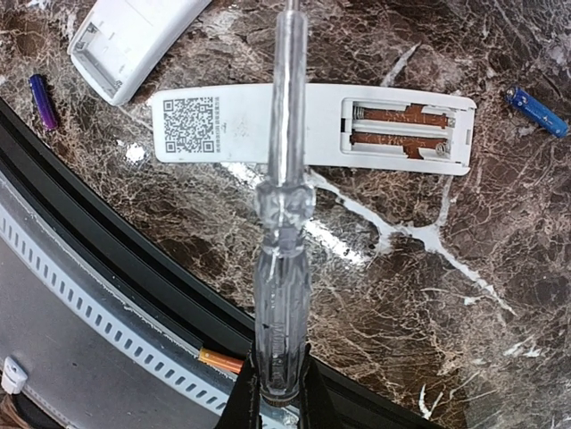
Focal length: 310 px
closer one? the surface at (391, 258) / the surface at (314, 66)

The surface at (314, 66).

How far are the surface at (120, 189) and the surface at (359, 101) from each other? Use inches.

5.7 inches.

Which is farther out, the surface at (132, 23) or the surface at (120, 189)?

The surface at (120, 189).

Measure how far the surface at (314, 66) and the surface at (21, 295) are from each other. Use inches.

13.5 inches.

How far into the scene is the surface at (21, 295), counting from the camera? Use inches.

9.4 inches.

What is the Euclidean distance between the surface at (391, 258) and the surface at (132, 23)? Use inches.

7.3 inches.

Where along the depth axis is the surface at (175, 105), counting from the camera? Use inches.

5.0 inches.

